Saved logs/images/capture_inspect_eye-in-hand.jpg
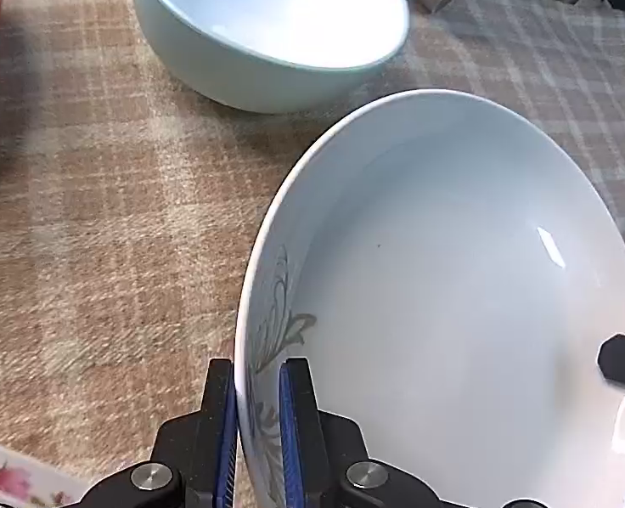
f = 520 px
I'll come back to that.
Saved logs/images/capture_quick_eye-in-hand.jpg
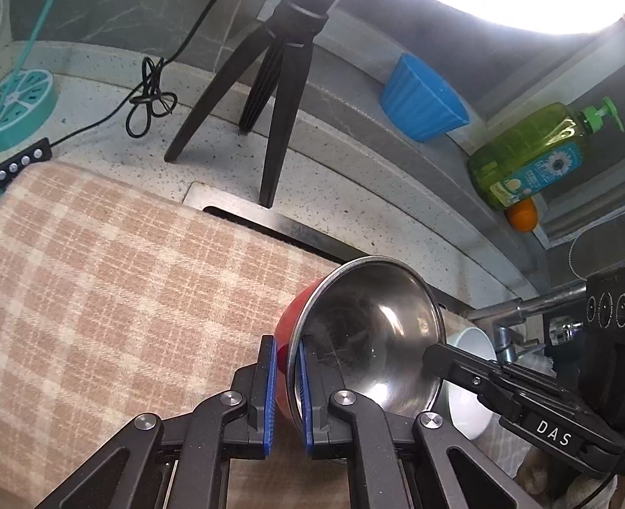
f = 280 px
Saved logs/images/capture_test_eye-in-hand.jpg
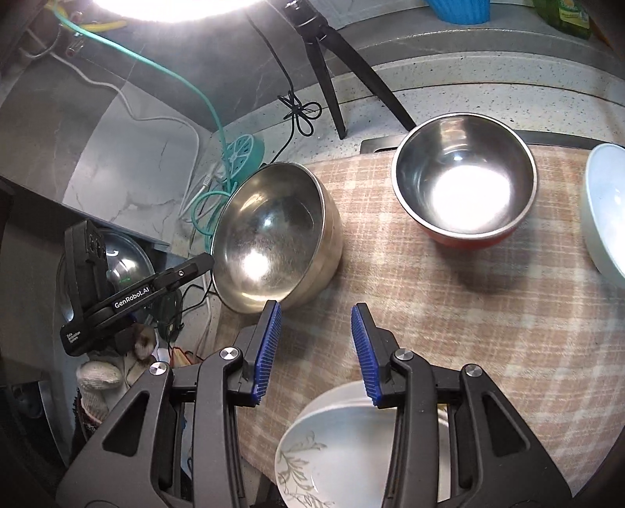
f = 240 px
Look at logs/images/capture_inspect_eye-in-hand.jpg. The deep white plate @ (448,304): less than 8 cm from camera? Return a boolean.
False

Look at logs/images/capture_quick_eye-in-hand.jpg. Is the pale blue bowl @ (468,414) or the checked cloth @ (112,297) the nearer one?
The checked cloth

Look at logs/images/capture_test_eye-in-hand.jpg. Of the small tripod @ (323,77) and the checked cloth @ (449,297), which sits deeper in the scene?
The small tripod

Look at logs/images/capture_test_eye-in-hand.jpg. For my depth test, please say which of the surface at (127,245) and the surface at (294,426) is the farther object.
The surface at (127,245)

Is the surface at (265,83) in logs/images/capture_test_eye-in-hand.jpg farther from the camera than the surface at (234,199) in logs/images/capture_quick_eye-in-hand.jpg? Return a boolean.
True

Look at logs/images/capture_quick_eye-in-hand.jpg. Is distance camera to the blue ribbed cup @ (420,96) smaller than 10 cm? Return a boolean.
False

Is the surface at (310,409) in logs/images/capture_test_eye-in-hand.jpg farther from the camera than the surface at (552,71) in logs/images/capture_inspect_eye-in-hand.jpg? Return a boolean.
False

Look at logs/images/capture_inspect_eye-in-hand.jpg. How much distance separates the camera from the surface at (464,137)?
About 17.5 cm

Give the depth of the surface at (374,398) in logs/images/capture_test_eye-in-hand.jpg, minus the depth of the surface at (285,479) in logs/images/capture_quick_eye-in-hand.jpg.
-8.9 cm

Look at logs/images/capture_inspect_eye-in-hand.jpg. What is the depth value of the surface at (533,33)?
About 36.7 cm

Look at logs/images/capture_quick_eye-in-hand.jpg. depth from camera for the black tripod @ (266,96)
About 22.2 cm

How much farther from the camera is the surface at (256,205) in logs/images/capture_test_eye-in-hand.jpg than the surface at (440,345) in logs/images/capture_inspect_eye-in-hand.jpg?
7.8 cm

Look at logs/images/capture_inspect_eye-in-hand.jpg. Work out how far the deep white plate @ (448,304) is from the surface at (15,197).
About 15.4 cm

